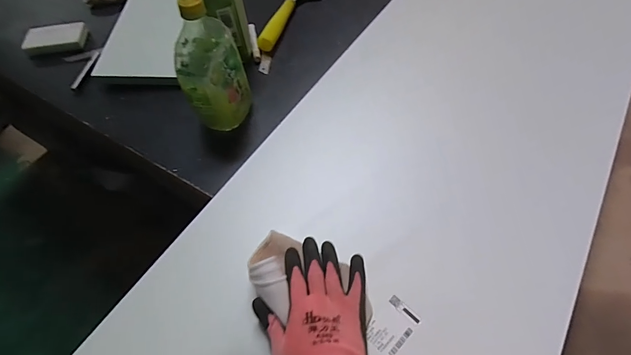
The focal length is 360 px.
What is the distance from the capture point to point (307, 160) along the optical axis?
0.562 m

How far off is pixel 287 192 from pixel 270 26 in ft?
1.062

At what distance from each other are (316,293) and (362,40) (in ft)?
1.478

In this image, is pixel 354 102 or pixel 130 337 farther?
pixel 354 102

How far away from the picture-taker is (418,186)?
61.7 cm

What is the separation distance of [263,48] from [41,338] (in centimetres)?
122.3

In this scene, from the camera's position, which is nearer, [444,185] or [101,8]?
[444,185]

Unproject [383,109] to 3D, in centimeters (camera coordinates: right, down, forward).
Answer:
(11.7, -11.7, 61.8)

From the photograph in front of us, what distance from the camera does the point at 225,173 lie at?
20.76 inches

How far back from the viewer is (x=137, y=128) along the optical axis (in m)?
0.581

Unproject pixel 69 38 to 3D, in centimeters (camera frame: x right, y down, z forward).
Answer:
(-47.4, -26.9, 69.5)

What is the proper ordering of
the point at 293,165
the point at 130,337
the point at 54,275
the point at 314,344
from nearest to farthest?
the point at 314,344
the point at 130,337
the point at 293,165
the point at 54,275

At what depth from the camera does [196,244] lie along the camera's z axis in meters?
0.463

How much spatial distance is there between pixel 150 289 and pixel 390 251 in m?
0.360

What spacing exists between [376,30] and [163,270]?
51.9 centimetres

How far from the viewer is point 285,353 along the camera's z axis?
326mm

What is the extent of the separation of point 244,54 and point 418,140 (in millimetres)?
338

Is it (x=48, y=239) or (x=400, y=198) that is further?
(x=48, y=239)

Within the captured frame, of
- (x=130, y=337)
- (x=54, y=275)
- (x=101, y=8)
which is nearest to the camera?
(x=130, y=337)

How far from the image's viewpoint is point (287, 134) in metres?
0.544

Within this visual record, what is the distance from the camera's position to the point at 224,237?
487mm

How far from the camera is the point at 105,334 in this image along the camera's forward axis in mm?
404

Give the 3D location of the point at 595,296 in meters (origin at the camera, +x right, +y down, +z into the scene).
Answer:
(0.896, 0.381, 1.149)
